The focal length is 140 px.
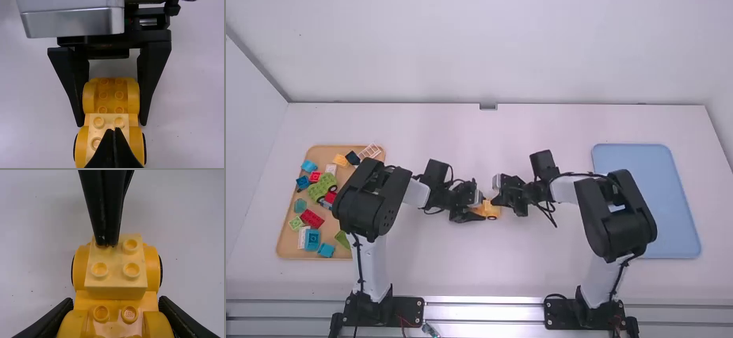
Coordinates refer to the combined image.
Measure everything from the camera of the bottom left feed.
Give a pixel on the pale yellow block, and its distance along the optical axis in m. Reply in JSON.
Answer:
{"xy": [115, 282], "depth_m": 0.066}

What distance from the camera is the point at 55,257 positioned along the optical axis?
12.6 cm

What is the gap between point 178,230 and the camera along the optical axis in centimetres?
14.5

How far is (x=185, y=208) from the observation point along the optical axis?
164 millimetres

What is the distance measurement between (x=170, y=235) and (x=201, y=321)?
81 mm

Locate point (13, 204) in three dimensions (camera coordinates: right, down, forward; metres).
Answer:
(-0.126, -0.063, 0.168)

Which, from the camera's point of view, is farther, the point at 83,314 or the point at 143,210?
the point at 143,210

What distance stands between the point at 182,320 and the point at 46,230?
144 mm

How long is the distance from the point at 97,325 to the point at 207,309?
84 millimetres

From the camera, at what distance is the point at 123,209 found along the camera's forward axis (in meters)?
0.163

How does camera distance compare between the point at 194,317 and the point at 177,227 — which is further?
the point at 177,227

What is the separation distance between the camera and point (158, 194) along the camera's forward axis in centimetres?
18.0

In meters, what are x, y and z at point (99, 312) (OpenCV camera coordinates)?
(-0.009, 0.032, 0.075)

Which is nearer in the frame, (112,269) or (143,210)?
(112,269)

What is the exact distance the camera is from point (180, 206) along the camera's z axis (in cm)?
16.7

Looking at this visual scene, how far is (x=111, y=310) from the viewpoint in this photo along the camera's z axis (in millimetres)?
76

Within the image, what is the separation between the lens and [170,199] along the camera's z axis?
17.4 cm
